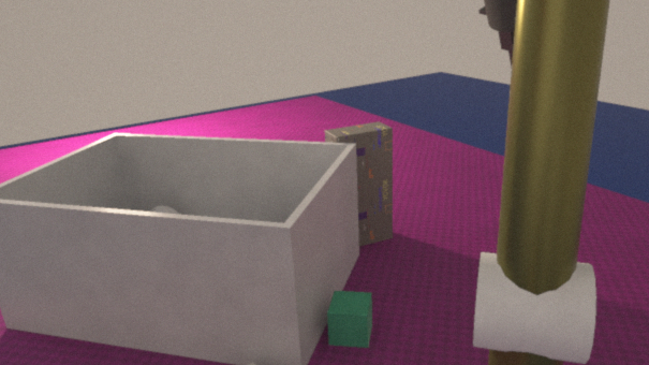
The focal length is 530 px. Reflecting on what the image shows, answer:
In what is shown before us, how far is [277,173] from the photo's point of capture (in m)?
0.76

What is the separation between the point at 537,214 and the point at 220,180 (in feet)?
1.88

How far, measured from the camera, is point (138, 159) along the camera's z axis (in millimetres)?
824

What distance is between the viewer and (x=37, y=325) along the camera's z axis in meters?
0.64

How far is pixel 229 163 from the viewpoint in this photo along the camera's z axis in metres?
0.78

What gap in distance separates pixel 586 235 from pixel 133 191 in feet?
2.30

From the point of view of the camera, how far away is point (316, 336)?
0.60 m

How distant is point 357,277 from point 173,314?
256mm

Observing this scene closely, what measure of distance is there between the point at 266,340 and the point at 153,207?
38.6 centimetres

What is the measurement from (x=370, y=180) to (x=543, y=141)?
1.626ft

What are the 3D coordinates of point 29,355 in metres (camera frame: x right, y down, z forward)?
(-0.331, 0.195, 0.609)

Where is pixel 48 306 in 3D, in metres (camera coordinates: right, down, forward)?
(-0.318, 0.143, 0.625)

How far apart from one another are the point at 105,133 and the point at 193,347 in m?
1.05

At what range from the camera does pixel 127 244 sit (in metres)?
0.56

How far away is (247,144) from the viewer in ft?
2.50

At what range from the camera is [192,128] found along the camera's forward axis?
149.2 cm

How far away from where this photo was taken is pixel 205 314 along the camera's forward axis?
56.0 cm

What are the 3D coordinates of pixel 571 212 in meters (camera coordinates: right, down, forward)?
(0.136, 0.016, 0.291)
